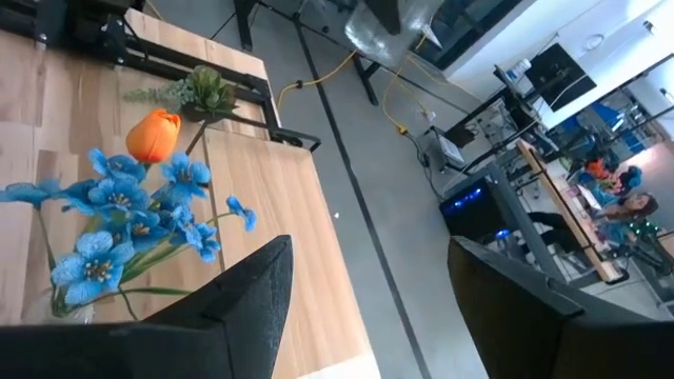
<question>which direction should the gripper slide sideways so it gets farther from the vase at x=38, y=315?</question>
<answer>Right.</answer>
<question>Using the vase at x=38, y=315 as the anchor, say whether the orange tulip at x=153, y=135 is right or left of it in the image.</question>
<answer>Right.</answer>
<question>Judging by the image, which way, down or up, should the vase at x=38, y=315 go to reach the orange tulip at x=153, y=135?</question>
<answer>Up.</answer>
